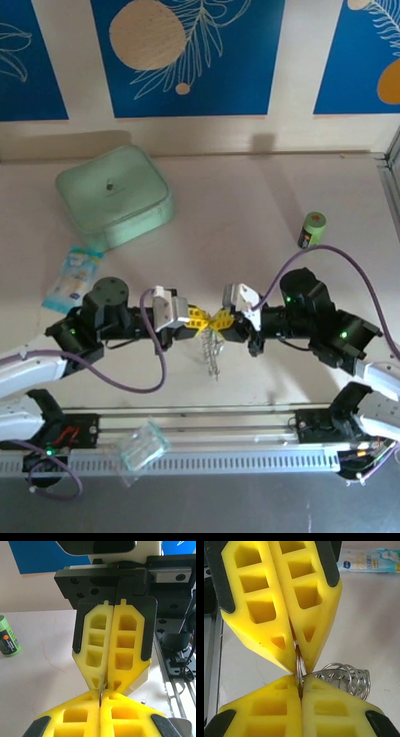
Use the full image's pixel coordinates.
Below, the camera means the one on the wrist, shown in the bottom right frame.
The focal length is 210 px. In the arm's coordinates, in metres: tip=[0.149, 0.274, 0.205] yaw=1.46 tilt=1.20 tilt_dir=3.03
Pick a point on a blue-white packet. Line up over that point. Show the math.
Blue-white packet: at (374, 560)
Going straight down, the gripper lands at: (300, 687)
Gap right in the picture ~ 0.156 m
Gap up in the picture ~ 0.343 m
Picture right, in the arm's axes = (cos(yaw), sin(yaw)) = (cos(1.46), sin(1.46)) = (0.111, 0.994)
Picture up, in the arm's axes = (-sin(yaw), cos(yaw)) = (-0.994, 0.111)
Move = gap right * picture right + gap up * picture up = 0.156 * (0.111, 0.994) + 0.343 * (-0.994, 0.111) = (-0.324, 0.193) m
Goal = tip + move = (0.149, 0.274) + (-0.324, 0.193) = (-0.175, 0.467) m
Length of the move = sqrt((-0.324)**2 + 0.193**2) = 0.377 m
Lined up to begin with (within 0.02 m)? 0.377 >= 0.02, so no
